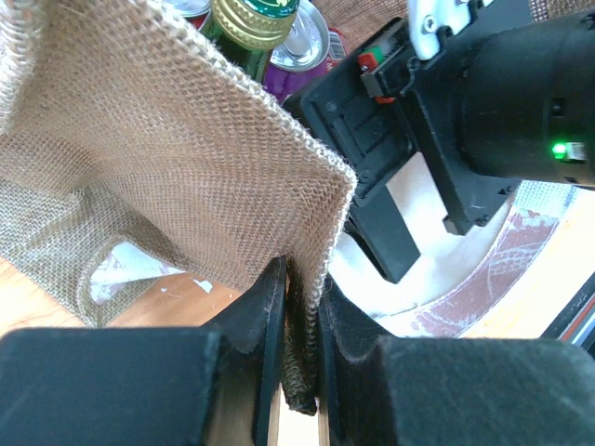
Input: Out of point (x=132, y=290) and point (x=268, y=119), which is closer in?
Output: Point (x=268, y=119)
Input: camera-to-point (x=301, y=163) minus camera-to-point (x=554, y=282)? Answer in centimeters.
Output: Around -33.2 centimetres
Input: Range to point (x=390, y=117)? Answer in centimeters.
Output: Around 14.2 centimetres
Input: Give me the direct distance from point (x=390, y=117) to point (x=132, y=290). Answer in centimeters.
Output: Around 19.7 centimetres
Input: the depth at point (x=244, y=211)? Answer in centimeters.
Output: Around 12.3 centimetres
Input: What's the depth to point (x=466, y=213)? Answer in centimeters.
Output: Around 15.0 centimetres
